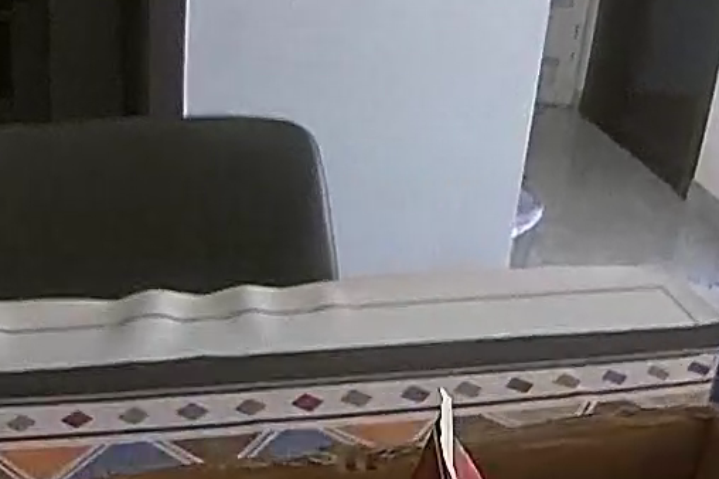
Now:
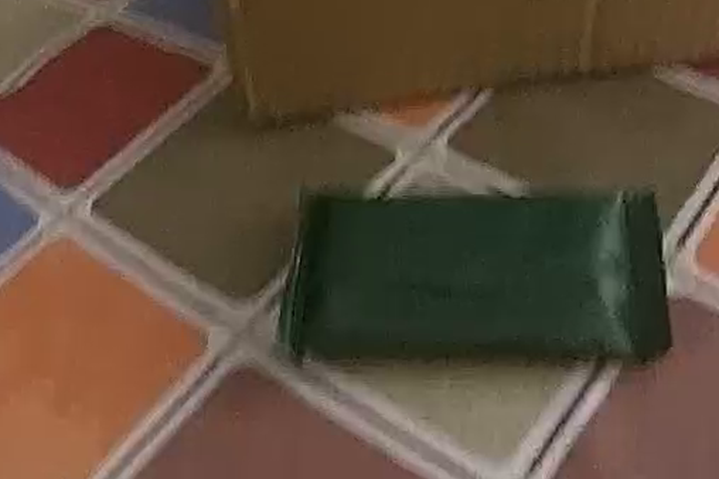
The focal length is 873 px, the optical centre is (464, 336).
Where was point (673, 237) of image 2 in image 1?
out of view
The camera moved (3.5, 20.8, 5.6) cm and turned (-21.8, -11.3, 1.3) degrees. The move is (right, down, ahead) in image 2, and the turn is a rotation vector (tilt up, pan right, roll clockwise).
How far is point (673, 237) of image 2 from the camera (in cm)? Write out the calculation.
Same point in image 1: out of view, so can't triangulate
Depth by eye: about 22.0 cm
